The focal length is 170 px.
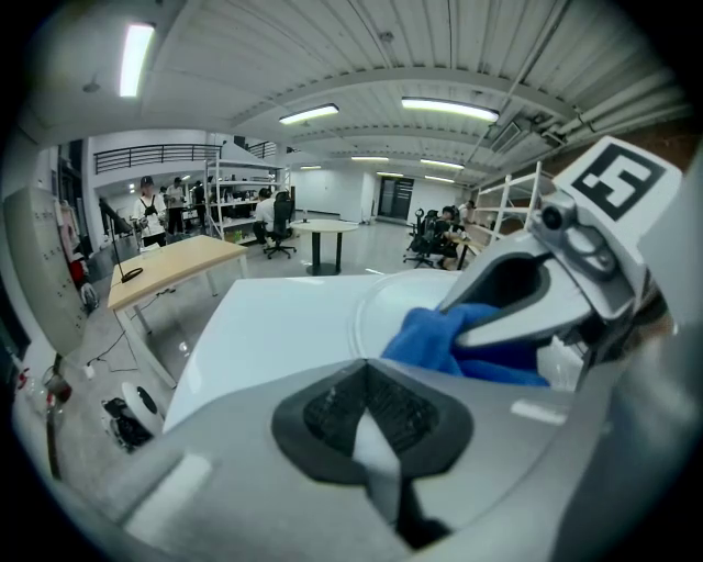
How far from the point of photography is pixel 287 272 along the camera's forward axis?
232.1 cm

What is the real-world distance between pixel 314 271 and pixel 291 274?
1.155 ft

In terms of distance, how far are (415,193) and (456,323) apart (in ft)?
18.81

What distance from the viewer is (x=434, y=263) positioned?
298.9 cm

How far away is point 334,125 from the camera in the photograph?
2.83m

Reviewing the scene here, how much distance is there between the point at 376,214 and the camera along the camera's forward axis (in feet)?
17.46

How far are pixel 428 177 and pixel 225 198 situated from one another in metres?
5.44

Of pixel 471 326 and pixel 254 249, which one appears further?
pixel 254 249

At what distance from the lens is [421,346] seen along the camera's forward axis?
0.333 feet

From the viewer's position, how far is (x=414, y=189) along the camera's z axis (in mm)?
4756

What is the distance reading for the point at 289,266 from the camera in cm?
251.6

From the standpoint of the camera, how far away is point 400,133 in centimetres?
268.4

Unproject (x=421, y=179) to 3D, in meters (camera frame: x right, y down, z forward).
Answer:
(2.008, -3.152, 4.597)

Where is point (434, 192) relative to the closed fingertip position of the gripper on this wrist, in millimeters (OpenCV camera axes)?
(2439, -2806, 4552)

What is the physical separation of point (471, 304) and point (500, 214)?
9.695 ft

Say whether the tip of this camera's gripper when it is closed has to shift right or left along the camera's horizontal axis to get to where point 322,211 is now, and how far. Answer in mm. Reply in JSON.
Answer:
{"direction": "left", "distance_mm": 1253}

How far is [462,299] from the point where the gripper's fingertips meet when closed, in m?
0.08

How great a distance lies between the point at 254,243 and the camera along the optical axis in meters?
3.37

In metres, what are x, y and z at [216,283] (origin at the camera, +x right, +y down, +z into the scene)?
(-1.923, 0.078, 1.837)

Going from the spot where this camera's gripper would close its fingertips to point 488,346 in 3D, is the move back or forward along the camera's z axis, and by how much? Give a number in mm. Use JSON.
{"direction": "back", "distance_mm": 27}

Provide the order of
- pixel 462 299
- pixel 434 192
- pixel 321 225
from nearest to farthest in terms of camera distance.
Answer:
pixel 462 299, pixel 321 225, pixel 434 192

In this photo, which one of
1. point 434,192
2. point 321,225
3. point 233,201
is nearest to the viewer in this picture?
point 321,225

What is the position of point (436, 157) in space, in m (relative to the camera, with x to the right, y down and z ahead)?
(2.280, -3.519, 3.884)

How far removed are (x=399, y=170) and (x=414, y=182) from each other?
24.56 inches

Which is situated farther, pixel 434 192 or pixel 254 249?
pixel 434 192

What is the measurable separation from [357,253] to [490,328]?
3242mm

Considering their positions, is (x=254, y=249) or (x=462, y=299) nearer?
(x=462, y=299)
